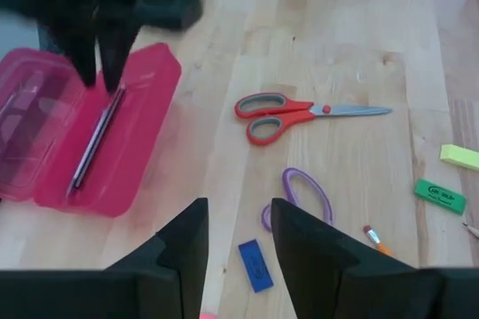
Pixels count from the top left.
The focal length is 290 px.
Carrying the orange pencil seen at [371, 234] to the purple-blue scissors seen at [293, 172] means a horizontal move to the left in the frame.
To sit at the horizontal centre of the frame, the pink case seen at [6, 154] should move right.
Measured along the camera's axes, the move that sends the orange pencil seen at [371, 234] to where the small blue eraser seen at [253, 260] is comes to 4.8 in left, 1.0 in down and 0.0 in forward.
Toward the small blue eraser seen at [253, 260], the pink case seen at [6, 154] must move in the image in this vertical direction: down.
